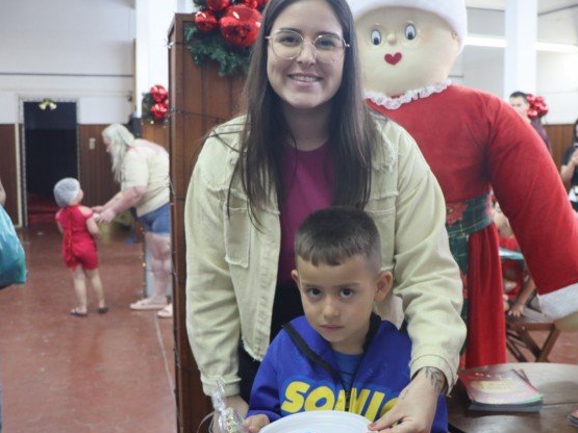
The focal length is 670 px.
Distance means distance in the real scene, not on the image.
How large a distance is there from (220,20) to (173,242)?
0.81 metres

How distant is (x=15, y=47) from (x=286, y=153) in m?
12.1

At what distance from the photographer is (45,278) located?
24.1 ft

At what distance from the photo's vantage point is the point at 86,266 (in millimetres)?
5639

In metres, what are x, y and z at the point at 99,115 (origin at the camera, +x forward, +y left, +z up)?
(12.83, 3.53, 1.89)

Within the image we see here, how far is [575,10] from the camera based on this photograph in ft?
41.8

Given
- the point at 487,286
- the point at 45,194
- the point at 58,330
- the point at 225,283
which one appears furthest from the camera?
the point at 45,194

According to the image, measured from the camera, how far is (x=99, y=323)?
214 inches

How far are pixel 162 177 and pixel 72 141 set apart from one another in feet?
37.3

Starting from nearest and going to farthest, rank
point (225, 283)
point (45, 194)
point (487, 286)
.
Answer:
point (225, 283), point (487, 286), point (45, 194)

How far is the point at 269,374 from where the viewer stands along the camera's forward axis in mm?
1363

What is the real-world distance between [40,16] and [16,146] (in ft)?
7.70

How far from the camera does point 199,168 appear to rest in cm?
148

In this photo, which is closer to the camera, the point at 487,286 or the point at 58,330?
the point at 487,286

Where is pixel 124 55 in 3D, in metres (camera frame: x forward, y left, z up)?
(12.62, 3.01, 2.96)

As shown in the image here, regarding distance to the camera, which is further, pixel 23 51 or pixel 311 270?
pixel 23 51

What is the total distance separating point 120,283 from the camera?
7055 mm

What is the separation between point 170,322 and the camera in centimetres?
547

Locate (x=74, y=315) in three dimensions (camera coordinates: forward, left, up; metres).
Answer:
(5.66, 1.77, -0.83)

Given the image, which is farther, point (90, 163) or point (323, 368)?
point (90, 163)

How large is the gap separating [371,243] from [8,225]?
1.68 meters

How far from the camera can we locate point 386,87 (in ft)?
6.61

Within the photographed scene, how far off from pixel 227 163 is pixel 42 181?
53.8 feet
